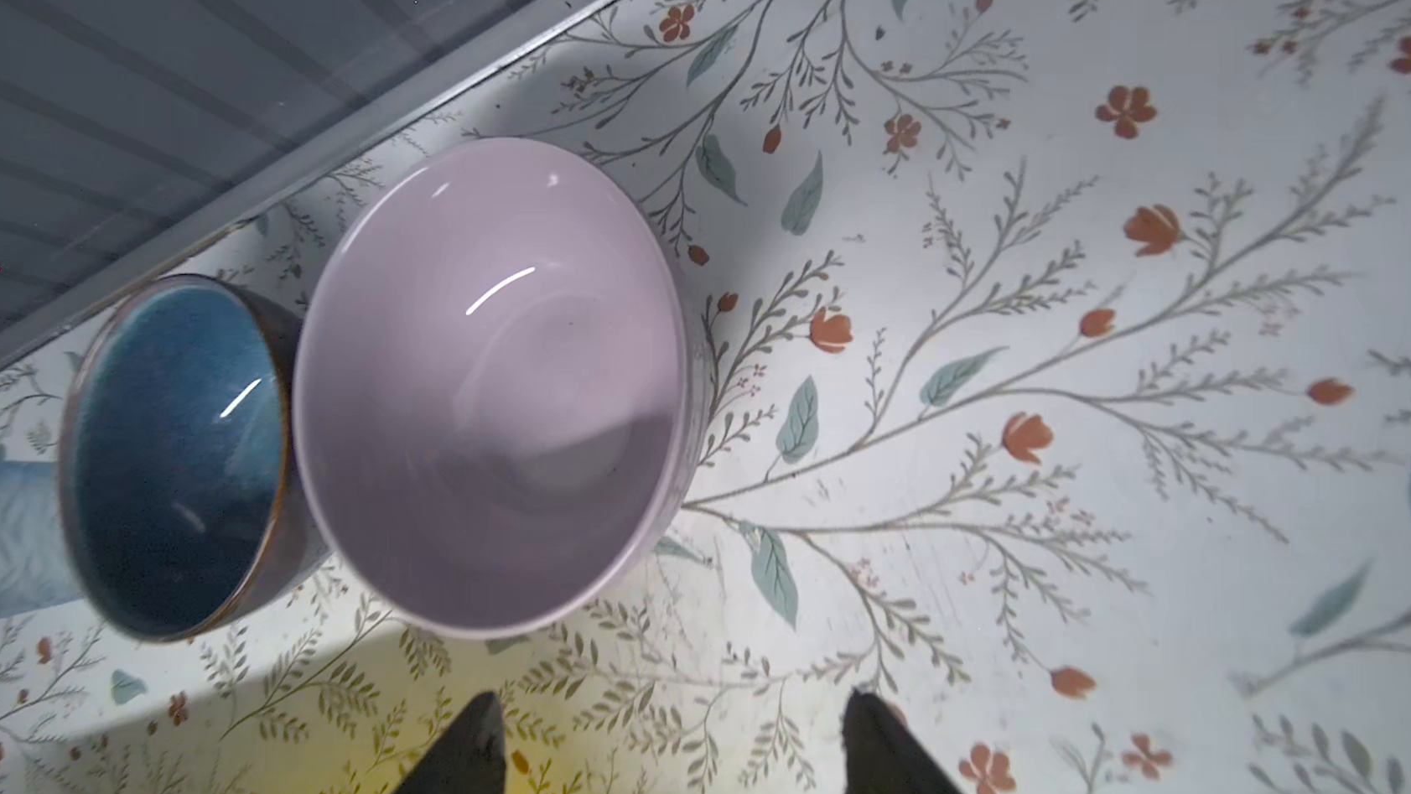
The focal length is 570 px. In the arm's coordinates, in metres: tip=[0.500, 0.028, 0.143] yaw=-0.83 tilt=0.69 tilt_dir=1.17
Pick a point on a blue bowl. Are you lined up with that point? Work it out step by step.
Blue bowl: at (190, 532)
Where the gripper would land if lowered vertically: (780, 595)
Gap right in the image ≈ -0.286 m
Gap up in the image ≈ 0.018 m
Image right, in the arm's axes = (cos(yaw), sin(yaw)) = (cos(-0.83), sin(-0.83)) = (0.675, -0.738)
Image up, in the arm's axes = (-sin(yaw), cos(yaw)) = (0.738, 0.675)
Move = gap right · image right + gap up · image up = -0.286 · (0.675, -0.738) + 0.018 · (0.738, 0.675) = (-0.180, 0.223) m
Goal = tip + move = (0.500, 0.028) + (-0.180, 0.223) = (0.320, 0.251) m
Length of the move = √((-0.180)² + 0.223²) = 0.287 m
Lined up (within 0.02 m)? 0.287 ≥ 0.02, so no
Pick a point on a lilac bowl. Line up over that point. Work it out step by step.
Lilac bowl: at (498, 368)
Where the gripper would land if lowered vertically: (780, 595)
Gap right in the image ≈ -0.129 m
Gap up in the image ≈ 0.091 m
Image right, in the arm's axes = (cos(yaw), sin(yaw)) = (cos(-0.83), sin(-0.83)) = (0.675, -0.738)
Image up, in the arm's axes = (-sin(yaw), cos(yaw)) = (0.738, 0.675)
Move = gap right · image right + gap up · image up = -0.129 · (0.675, -0.738) + 0.091 · (0.738, 0.675) = (-0.020, 0.157) m
Goal = tip + move = (0.500, 0.028) + (-0.020, 0.157) = (0.480, 0.185) m
Length of the move = √((-0.020)² + 0.157²) = 0.158 m
Lined up before the move (within 0.02 m)? 0.158 ≥ 0.02, so no
